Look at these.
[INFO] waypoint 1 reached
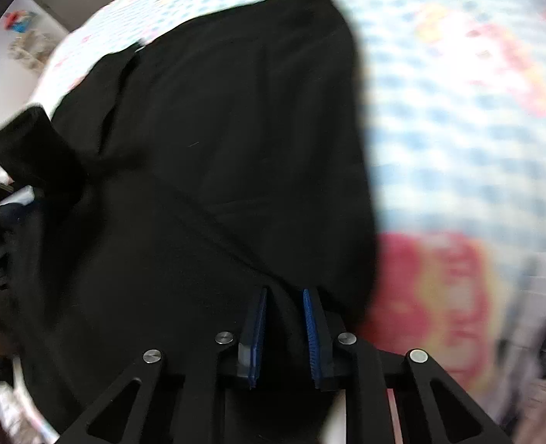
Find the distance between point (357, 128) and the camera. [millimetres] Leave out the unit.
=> 153
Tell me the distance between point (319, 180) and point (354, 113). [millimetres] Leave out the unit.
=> 62
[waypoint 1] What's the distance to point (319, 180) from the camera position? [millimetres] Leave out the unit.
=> 149
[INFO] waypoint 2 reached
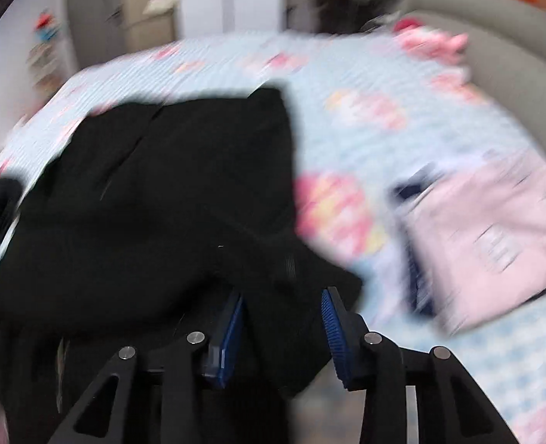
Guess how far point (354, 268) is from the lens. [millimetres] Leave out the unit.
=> 186
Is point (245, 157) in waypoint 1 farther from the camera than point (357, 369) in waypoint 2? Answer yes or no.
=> Yes
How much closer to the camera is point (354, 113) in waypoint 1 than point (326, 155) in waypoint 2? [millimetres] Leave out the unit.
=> 108
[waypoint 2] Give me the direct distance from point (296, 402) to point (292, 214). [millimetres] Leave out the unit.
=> 159
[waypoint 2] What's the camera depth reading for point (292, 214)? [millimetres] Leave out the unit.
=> 217
